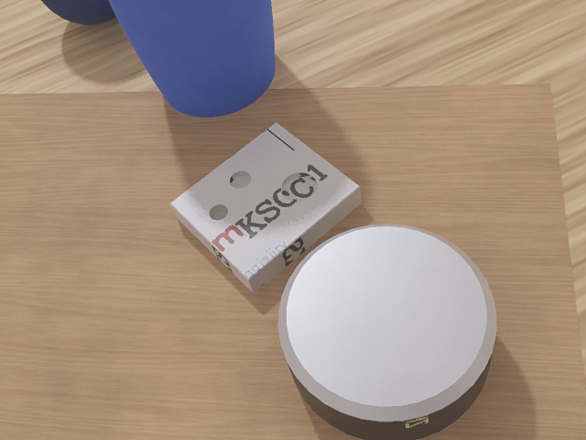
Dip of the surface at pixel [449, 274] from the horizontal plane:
0°
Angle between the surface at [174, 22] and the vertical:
3°
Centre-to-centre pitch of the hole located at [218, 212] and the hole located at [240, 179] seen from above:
21 mm
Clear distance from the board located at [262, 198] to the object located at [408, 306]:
19 mm
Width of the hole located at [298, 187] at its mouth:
18 mm
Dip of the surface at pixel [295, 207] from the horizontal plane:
0°
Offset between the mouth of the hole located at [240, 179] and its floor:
4 mm
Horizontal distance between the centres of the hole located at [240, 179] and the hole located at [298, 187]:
30 mm
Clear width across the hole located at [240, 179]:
11 mm
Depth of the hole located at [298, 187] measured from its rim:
3 mm
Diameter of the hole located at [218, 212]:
9 mm
